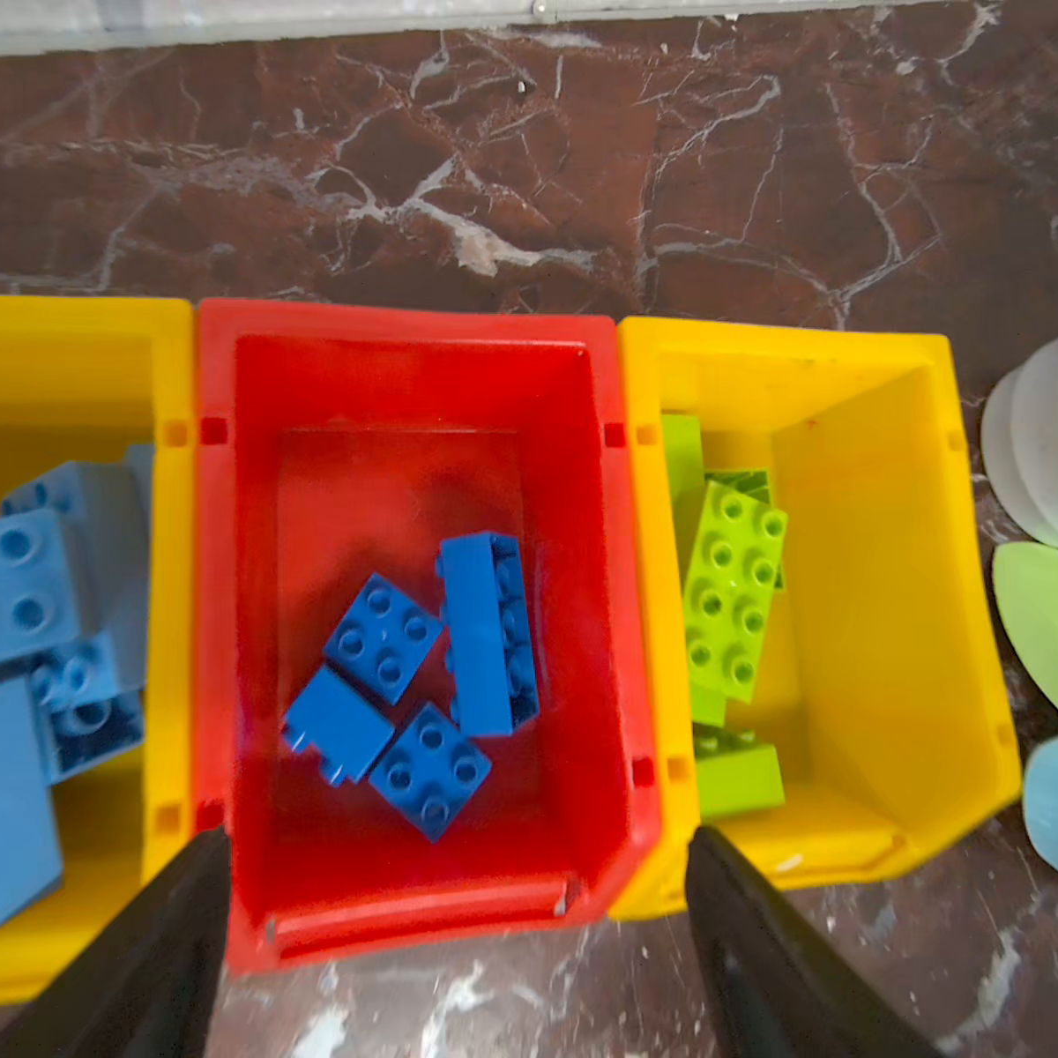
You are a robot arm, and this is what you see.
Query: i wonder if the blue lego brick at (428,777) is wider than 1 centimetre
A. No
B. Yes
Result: B
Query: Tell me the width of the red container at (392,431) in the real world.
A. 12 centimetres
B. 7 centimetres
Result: A
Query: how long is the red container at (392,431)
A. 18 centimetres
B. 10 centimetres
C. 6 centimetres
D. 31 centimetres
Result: A
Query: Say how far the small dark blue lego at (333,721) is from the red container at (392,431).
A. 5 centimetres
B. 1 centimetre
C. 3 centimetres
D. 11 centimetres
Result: D
